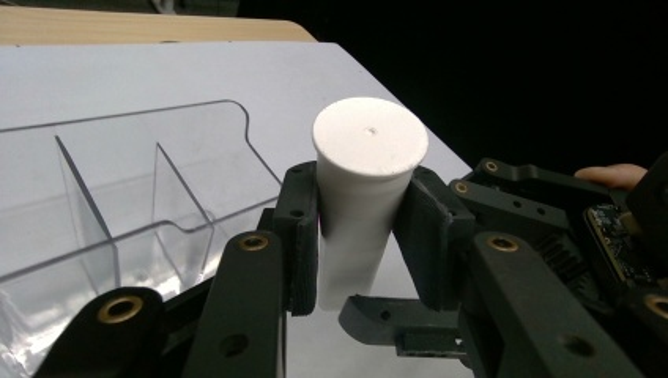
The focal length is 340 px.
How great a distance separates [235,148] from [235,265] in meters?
0.148

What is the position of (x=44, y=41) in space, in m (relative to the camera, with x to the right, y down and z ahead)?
(-0.277, -0.142, 0.326)

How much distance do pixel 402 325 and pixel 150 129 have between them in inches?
5.78

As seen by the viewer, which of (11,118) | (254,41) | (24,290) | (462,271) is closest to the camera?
(462,271)

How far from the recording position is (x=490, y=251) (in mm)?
63

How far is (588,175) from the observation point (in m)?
0.162

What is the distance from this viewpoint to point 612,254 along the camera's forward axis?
0.411 ft

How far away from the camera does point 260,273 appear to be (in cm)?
6.2

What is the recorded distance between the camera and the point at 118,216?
0.641 ft

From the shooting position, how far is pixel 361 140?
0.078 m

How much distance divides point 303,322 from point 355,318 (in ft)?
0.440

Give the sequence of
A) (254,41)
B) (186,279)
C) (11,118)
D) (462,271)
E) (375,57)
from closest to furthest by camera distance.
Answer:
(462,271) < (186,279) < (11,118) < (254,41) < (375,57)

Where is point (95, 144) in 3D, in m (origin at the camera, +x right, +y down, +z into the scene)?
(-0.108, -0.021, 0.154)

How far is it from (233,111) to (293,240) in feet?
0.443

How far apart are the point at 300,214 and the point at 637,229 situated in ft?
0.431

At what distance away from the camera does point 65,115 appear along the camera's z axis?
26.1 centimetres

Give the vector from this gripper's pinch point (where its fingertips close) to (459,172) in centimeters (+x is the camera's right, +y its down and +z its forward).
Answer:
(14.8, -2.3, 31.9)

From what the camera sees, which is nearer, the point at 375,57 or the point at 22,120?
the point at 22,120

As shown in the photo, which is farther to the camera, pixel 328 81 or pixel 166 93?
pixel 328 81

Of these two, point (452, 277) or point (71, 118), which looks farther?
point (71, 118)

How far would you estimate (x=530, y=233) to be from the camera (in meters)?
0.145

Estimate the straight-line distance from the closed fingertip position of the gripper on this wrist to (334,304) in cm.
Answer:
5.4

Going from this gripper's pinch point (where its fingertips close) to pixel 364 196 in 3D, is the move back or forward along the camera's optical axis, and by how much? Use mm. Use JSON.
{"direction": "back", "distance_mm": 33}

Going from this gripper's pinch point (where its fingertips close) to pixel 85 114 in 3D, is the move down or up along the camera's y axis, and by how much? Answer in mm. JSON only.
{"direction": "up", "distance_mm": 62}

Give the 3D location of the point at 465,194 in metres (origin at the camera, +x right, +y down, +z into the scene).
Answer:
(0.055, 0.002, 0.144)

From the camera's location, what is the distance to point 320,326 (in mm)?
235

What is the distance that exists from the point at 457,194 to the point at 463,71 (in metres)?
0.805
